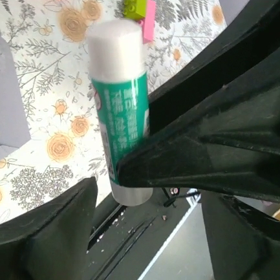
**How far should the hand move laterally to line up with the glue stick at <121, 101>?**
Left by 8 mm

